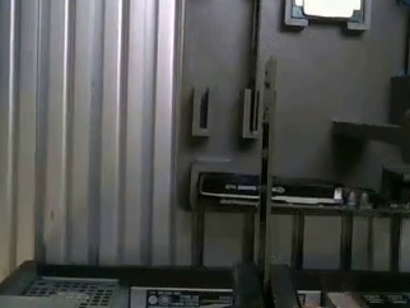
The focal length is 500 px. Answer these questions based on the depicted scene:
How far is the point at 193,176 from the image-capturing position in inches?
14.24

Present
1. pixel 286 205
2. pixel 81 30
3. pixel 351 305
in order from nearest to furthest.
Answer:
pixel 286 205, pixel 351 305, pixel 81 30

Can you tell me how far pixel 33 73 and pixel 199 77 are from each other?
0.125 metres

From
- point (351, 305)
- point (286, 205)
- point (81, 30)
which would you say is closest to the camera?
point (286, 205)

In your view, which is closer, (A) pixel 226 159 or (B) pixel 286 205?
(B) pixel 286 205

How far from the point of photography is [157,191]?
0.388 metres

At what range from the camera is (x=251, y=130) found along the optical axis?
36.1 cm

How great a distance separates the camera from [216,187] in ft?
1.026

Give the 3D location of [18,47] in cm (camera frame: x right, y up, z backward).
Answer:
(-14.0, 8.0, -37.7)

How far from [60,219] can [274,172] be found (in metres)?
0.167

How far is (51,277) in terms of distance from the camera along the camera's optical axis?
0.381 m

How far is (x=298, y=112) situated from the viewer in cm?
38.0

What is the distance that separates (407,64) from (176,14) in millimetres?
181

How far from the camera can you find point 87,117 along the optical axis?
1.252 feet

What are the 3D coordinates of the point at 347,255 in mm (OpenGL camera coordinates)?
(114, -81, -400)

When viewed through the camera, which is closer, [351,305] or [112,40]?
[351,305]

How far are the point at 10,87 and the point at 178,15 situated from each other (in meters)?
0.138

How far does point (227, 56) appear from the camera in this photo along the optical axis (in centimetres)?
37.6

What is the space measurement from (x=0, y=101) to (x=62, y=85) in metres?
0.048

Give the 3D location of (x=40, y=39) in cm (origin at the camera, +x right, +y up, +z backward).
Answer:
(-12.5, 8.7, -38.0)

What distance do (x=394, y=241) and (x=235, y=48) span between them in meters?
0.199

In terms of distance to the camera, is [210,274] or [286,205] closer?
[286,205]

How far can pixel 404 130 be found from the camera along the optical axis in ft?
0.843
